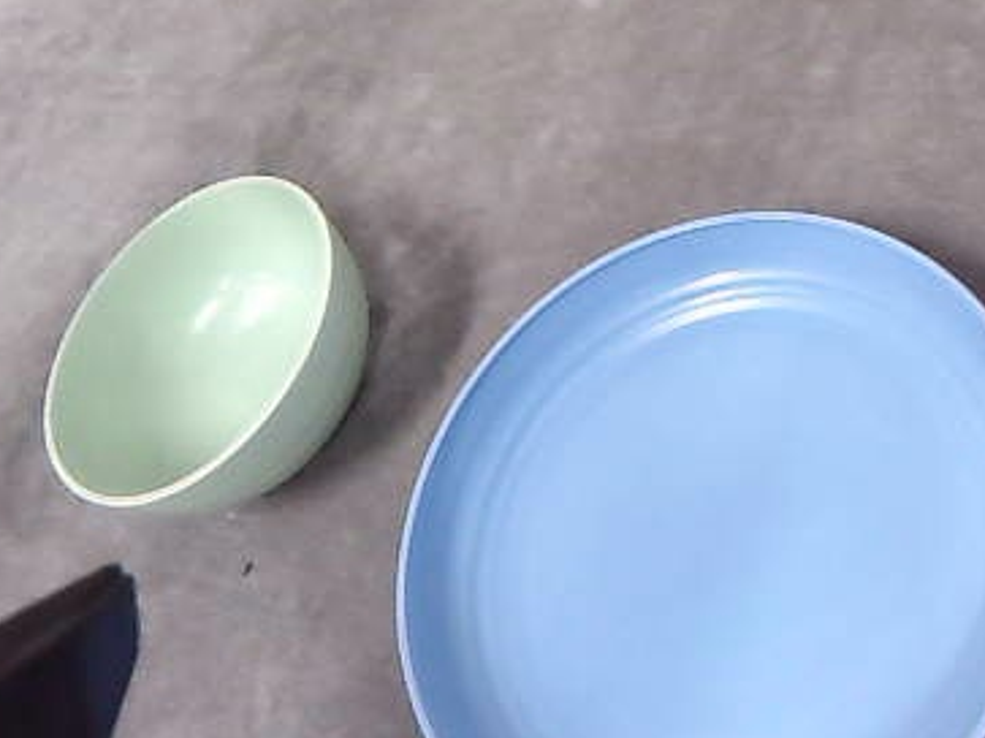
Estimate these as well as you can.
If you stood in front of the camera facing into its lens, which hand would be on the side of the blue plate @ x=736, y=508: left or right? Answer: left
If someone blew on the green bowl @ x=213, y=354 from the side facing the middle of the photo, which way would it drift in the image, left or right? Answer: left
